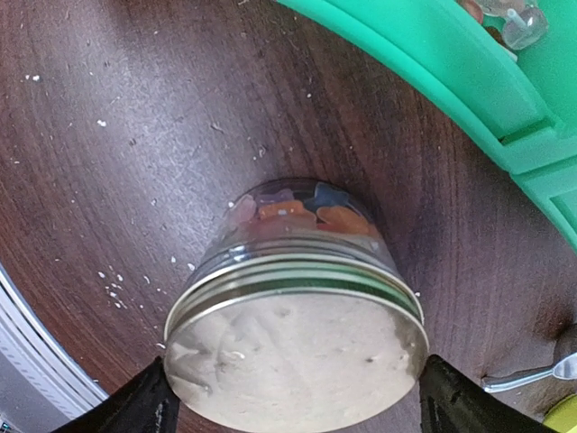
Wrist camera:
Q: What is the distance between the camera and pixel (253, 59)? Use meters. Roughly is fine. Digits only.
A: 0.11
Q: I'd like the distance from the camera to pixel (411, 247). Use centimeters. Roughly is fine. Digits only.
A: 14
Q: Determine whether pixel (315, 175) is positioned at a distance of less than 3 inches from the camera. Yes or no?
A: No.
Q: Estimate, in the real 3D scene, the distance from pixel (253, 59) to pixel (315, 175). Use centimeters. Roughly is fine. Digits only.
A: 5
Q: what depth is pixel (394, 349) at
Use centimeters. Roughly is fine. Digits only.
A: 8
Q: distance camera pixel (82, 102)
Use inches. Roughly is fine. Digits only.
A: 4
